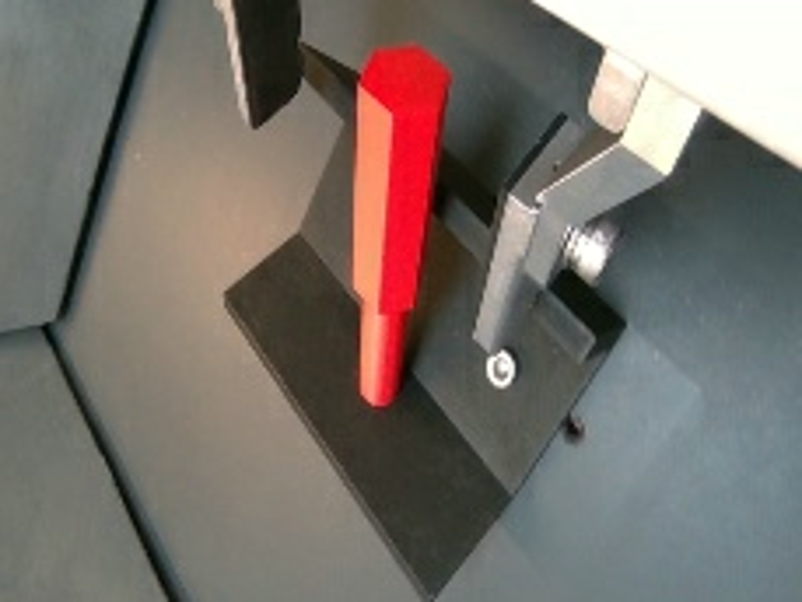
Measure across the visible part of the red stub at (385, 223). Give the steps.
Actual span ≈ 1.9 cm
Edges: (356, 219), (425, 230)
Apparent span = √((425 − 356)² + (230 − 219)²) = 70 px
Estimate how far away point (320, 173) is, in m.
0.24
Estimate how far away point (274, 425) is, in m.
0.26
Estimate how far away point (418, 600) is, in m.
0.22
